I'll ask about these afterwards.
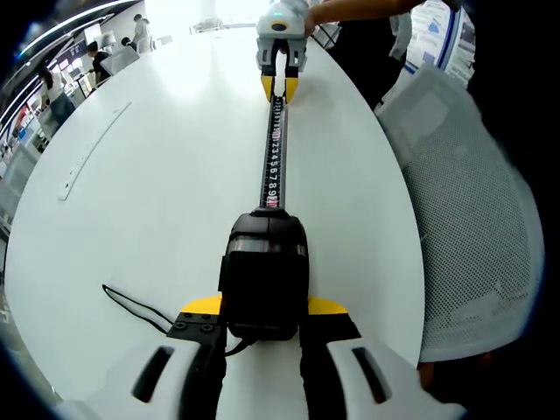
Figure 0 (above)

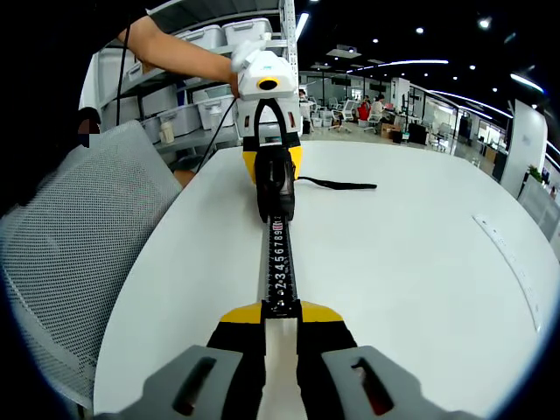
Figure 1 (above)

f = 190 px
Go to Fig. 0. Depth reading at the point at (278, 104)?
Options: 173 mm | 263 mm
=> 263 mm
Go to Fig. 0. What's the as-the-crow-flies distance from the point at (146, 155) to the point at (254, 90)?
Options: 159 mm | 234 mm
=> 234 mm
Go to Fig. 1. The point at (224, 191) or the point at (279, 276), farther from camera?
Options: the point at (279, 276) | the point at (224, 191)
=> the point at (224, 191)
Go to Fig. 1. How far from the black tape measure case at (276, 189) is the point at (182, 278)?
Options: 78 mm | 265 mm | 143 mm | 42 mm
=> 143 mm
